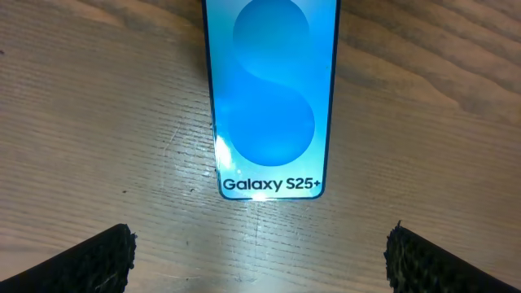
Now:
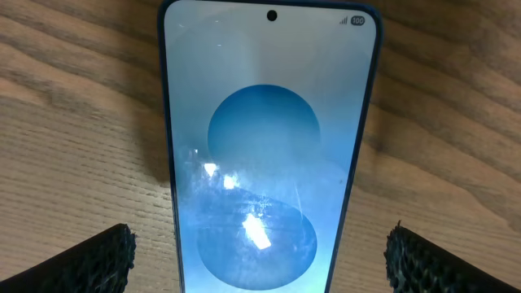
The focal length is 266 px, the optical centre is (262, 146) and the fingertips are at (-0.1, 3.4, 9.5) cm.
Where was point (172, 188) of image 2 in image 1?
[209, 79]
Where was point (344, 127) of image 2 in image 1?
[325, 24]
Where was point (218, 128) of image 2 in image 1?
[239, 27]
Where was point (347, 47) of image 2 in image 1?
out of view
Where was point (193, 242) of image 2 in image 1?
[224, 119]
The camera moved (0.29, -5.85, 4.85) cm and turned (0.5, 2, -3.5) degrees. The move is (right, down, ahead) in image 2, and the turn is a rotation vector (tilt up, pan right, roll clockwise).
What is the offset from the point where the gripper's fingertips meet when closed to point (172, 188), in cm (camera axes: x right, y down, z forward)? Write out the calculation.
Same point in image 1: (209, 79)
Lens distortion: small
With the camera's turn undone = (209, 79) rotated by (-0.5, -2, 3.5) degrees = (204, 78)
Disparity in y = 78 − 188 = -110 px
Pixels from centre = 78 − 146 = -68 px
Depth = (focal length × move down − pixels from centre × move ahead) / disparity = (266 × (-5.85) − (-68) × 4.85) / (-110) = (-1556.1 − (-329.8)) / (-110) = -1226.3 / (-110) = 11.1 cm
Right of the camera = (x − centre x) × depth / focal length = (172 − 262) × 11.1 / 266 = -3.8 cm
Down from the camera = (y − centre y) × depth / focal length = (188 − 146) × 11.1 / 266 = 1.8 cm
Offset = (right, down, depth) − fingertips = (-3.8, 1.8, 11.1) − (-0.1, 3.4, 9.5) = (-3.7, -1.6, 1.6) cm
If I closed now, would that point be between the fingertips? no
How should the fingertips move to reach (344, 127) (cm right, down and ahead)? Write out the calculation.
Same point in image 1: (325, 24)
Lens distortion: small
With the camera's turn undone = (325, 24) rotated by (-0.5, -2, 3.5) degrees = (322, 32)
Disparity in y = 32 − 127 = -95 px
Pixels from centre = 32 − 146 = -114 px
Depth = (focal length × move down − pixels from centre × move ahead) / disparity = (266 × (-5.85) − (-114) × 4.85) / (-95) = (-1556.1 − (-552.9)) / (-95) = -1003.2 / (-95) = 10.6 cm
Right of the camera = (x − centre x) × depth / focal length = (344 − 262) × 10.6 / 266 = 3.3 cm
Down from the camera = (y − centre y) × depth / focal length = (127 − 146) × 10.6 / 266 = -0.8 cm
Offset = (right, down, depth) − fingertips = (3.3, -0.8, 10.6) − (-0.1, 3.4, 9.5) = (3.4, -4.2, 1.1) cm
If I closed now, would that point be between the fingertips? no
